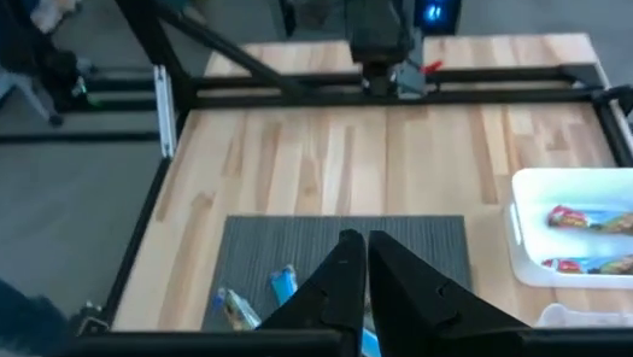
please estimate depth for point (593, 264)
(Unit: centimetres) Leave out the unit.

46.4

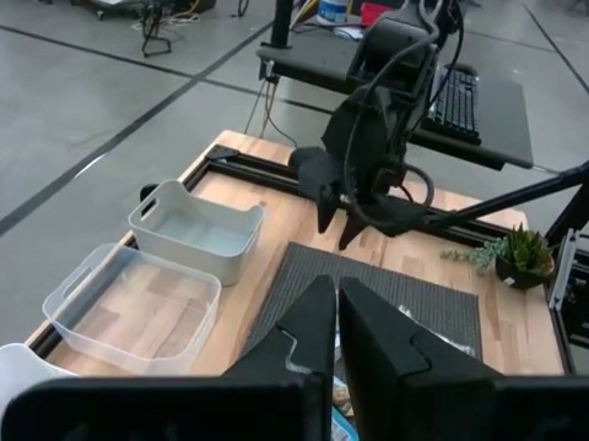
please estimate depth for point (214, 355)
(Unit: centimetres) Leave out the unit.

56.0

